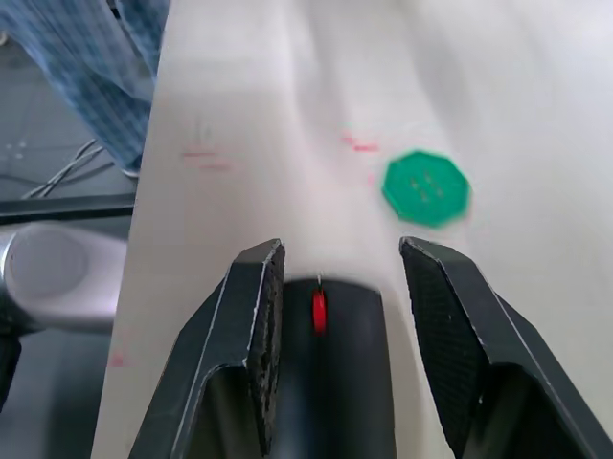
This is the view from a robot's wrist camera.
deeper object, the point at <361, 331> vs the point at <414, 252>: the point at <361, 331>
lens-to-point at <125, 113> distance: 803 mm
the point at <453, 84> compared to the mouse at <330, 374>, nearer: the mouse at <330, 374>
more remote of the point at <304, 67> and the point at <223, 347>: the point at <304, 67>
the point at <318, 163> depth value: 224 mm
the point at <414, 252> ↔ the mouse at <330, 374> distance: 81 mm
